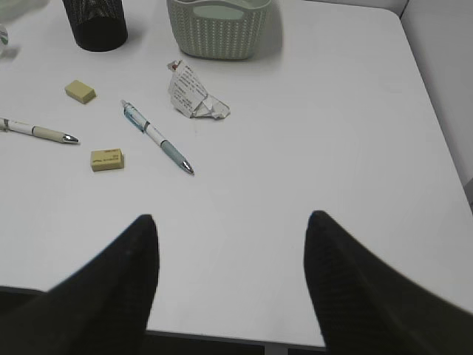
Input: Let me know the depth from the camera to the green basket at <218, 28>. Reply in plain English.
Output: The depth is 48.6 centimetres.
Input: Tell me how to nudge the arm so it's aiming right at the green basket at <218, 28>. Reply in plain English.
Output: Go 1.3 centimetres to the left and 3.7 centimetres up.
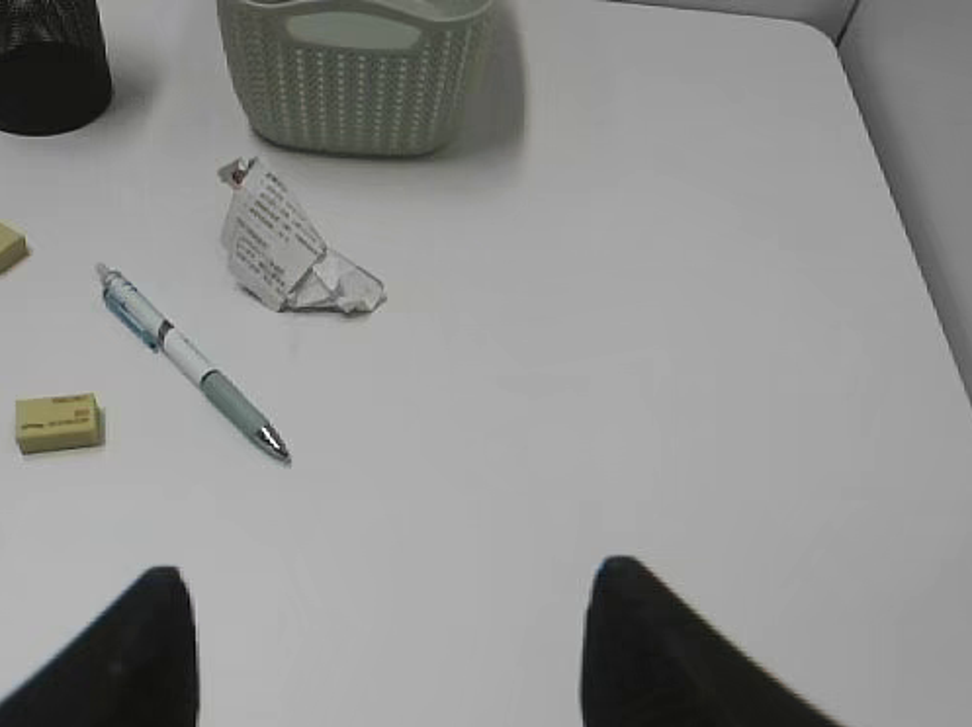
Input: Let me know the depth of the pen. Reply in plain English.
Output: The depth is 42.7 centimetres.
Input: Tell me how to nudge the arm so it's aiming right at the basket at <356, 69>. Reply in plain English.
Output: Go 1.2 centimetres to the left and 4.0 centimetres up.
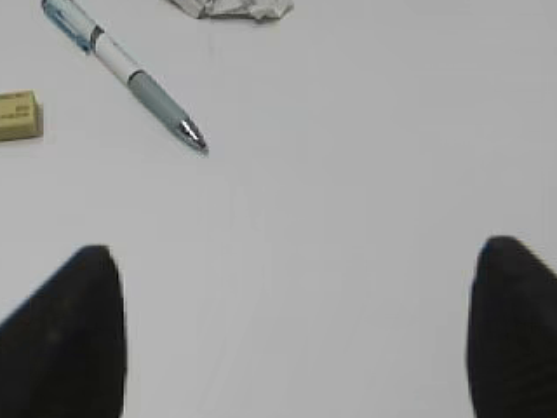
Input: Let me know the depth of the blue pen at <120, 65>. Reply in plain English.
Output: The depth is 43.2 centimetres.
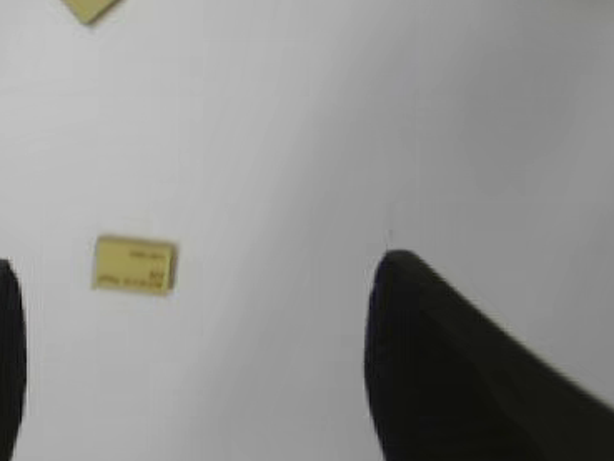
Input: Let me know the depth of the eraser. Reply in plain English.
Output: The depth is 33.7 centimetres.
